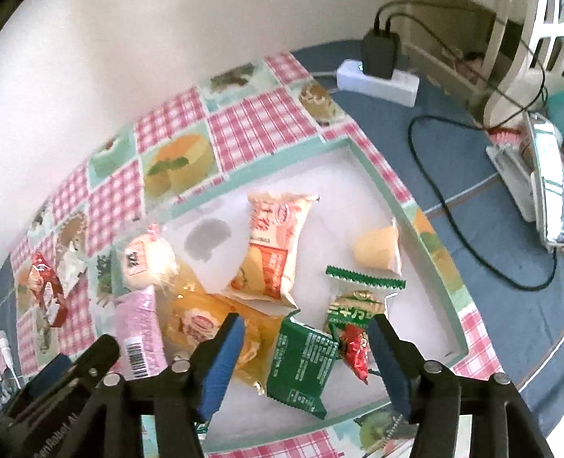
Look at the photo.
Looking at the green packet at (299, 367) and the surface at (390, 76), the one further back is the surface at (390, 76).
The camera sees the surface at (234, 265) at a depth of 9.2 inches.
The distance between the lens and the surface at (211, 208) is 10.3 inches.
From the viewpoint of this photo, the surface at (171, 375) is 2.6 inches away.
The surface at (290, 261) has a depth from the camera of 7.5 inches.
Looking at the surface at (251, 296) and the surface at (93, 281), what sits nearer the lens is the surface at (251, 296).
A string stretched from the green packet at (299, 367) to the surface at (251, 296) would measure 2.8 inches.
